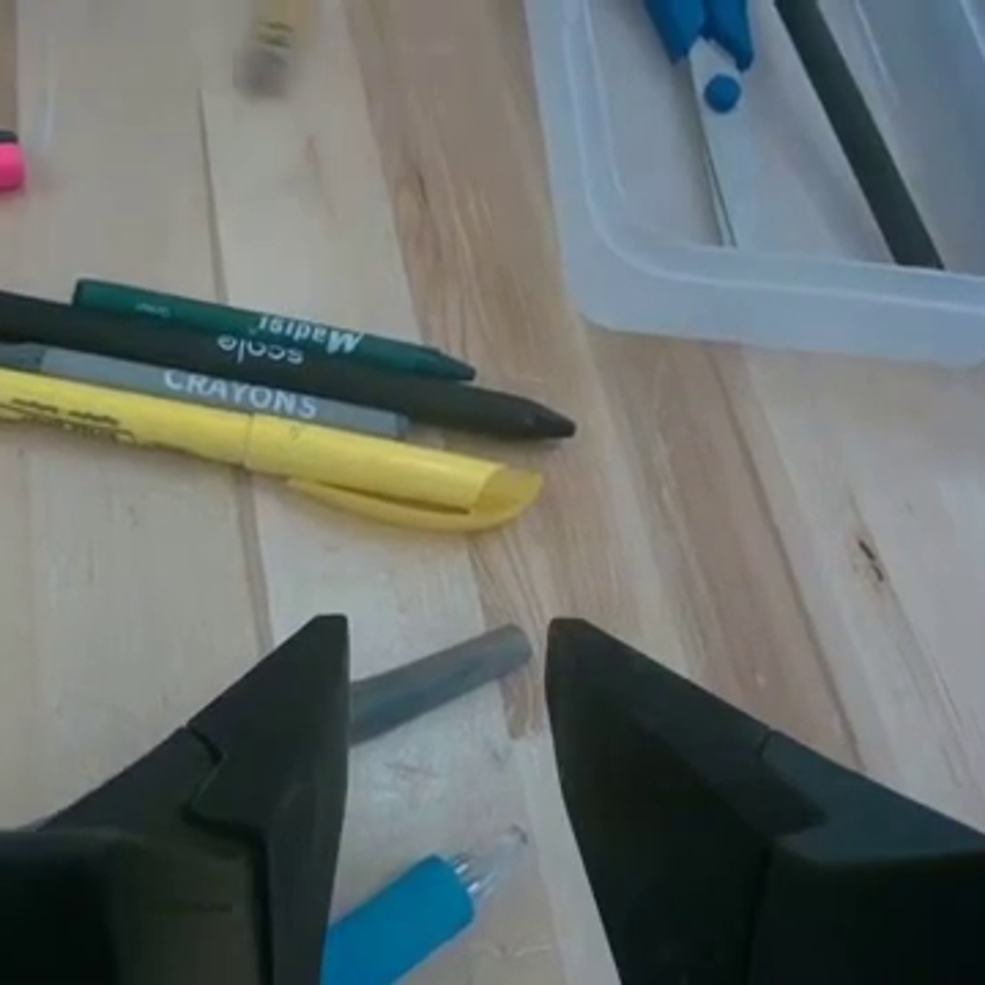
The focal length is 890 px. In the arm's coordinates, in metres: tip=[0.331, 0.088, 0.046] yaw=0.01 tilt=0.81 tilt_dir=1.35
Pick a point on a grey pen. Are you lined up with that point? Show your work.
Grey pen: pixel (428, 682)
Spot straight below the gripper: (348, 736)
Offset right in the picture ~ 0.016 m
Offset up in the picture ~ 0.010 m
Picture right, in the arm's axes = (cos(yaw), sin(yaw)) = (cos(0.01), sin(0.01)) = (1.000, 0.010)
Picture up, in the arm's axes = (-sin(yaw), cos(yaw)) = (-0.010, 1.000)
Move = offset right * picture right + offset up * picture up = 0.016 * (1.000, 0.010) + 0.010 * (-0.010, 1.000) = (0.016, 0.010) m
New position = tip + move = (0.331, 0.088) + (0.016, 0.010) = (0.347, 0.098) m
Distance to move = sqrt(0.016**2 + 0.010**2) = 0.019 m
Lined up (within 0.02 m)? 0.019 < 0.02, so yes
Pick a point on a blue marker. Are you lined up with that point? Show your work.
Blue marker: pixel (414, 909)
Spot straight below the gripper: (348, 736)
Offset right in the picture ~ 0.011 m
Offset up in the picture ~ -0.030 m
Picture right, in the arm's axes = (cos(yaw), sin(yaw)) = (cos(0.01), sin(0.01)) = (1.000, 0.010)
Picture up, in the arm's axes = (-sin(yaw), cos(yaw)) = (-0.010, 1.000)
Move = offset right * picture right + offset up * picture up = 0.011 * (1.000, 0.010) + (-0.030) * (-0.010, 1.000) = (0.011, -0.030) m
New position = tip + move = (0.331, 0.088) + (0.011, -0.030) = (0.342, 0.058) m
Distance to move = sqrt(0.011**2 + (-0.030)**2) = 0.032 m
Lined up (within 0.02 m)? 0.032 >= 0.02, so no
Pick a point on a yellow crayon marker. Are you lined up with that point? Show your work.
Yellow crayon marker: pixel (195, 436)
Spot straight below the gripper: (348, 736)
Offset right in the picture ~ -0.032 m
Offset up in the picture ~ 0.056 m
Picture right, in the arm's axes = (cos(yaw), sin(yaw)) = (cos(0.01), sin(0.01)) = (1.000, 0.010)
Picture up, in the arm's axes = (-sin(yaw), cos(yaw)) = (-0.010, 1.000)
Move = offset right * picture right + offset up * picture up = -0.032 * (1.000, 0.010) + 0.056 * (-0.010, 1.000) = (-0.033, 0.056) m
New position = tip + move = (0.331, 0.088) + (-0.033, 0.056) = (0.298, 0.144) m
Distance to move = sqrt((-0.033)**2 + 0.056**2) = 0.065 m
Lined up (within 0.02 m)? 0.065 >= 0.02, so no
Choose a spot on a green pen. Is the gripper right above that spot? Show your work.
Green pen: pixel (269, 329)
Spot straight below the gripper: (348, 736)
Offset right in the picture ~ -0.019 m
Offset up in the picture ~ 0.083 m
Picture right, in the arm's axes = (cos(yaw), sin(yaw)) = (cos(0.01), sin(0.01)) = (1.000, 0.010)
Picture up, in the arm's axes = (-sin(yaw), cos(yaw)) = (-0.010, 1.000)
Move = offset right * picture right + offset up * picture up = -0.019 * (1.000, 0.010) + 0.083 * (-0.010, 1.000) = (-0.020, 0.083) m
New position = tip + move = (0.331, 0.088) + (-0.020, 0.083) = (0.311, 0.171) m
Distance to move = sqrt((-0.020)**2 + 0.083**2) = 0.085 m
Lined up (within 0.02 m)? 0.085 >= 0.02, so no
